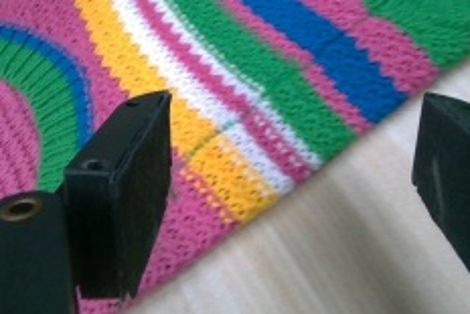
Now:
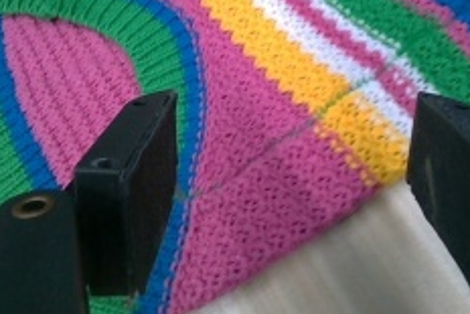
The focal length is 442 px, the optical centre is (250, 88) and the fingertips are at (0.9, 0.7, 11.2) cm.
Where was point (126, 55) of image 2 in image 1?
[28, 103]
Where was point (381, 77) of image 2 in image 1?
[245, 120]
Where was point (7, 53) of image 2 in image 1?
out of view
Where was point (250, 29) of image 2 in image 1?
[135, 76]
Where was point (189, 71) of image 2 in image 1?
[81, 118]
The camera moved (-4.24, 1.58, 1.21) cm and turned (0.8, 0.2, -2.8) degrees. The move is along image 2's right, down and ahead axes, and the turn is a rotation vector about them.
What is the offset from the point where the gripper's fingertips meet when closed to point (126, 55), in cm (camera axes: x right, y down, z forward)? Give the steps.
In image 1: (28, 103)
Lens distortion: small
With the camera's turn undone = (28, 103) rotated by (-0.8, -0.2, 2.8) degrees = (25, 98)
Parallax in x = 25 − 126 = -101 px
Pixels from centre = 25 − 250 = -225 px
Depth = (focal length × move right − pixels from centre × move ahead) / parallax = (442 × (-4.24) − (-225) × 1.21) / (-101) = (-1874.08 − (-272.25)) / (-101) = -1601.83 / (-101) = 15.9 cm
Right of the camera = (x − centre x) × depth / focal length = (126 − 250) × 15.9 / 442 = -4.5 cm
Down from the camera = (y − centre y) × depth / focal length = (55 − 88) × 15.9 / 442 = -1.2 cm
Offset = (right, down, depth) − fingertips = (-4.5, -1.2, 15.9) − (0.9, 0.7, 11.2) = (-5.4, -1.9, 4.7) cm
If I closed now, would that point be between the fingertips? no
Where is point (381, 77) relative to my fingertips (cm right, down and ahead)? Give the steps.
In image 1: (245, 120)
Lens distortion: small
With the camera's turn undone = (245, 120) rotated by (-0.8, -0.2, 2.8) degrees = (242, 126)
Parallax in x = 242 − 381 = -139 px
Pixels from centre = 242 − 250 = -8 px
Depth = (focal length × move right − pixels from centre × move ahead) / parallax = (442 × (-4.24) − (-8) × 1.21) / (-139) = (-1874.08 − (-9.68)) / (-139) = -1864.4 / (-139) = 13.4 cm
Right of the camera = (x − centre x) × depth / focal length = (381 − 250) × 13.4 / 442 = 4.0 cm
Down from the camera = (y − centre y) × depth / focal length = (77 − 88) × 13.4 / 442 = -0.3 cm
Offset = (right, down, depth) − fingertips = (4.0, -0.3, 13.4) − (0.9, 0.7, 11.2) = (3.1, -1.0, 2.2) cm
If I closed now, would that point be between the fingertips? no
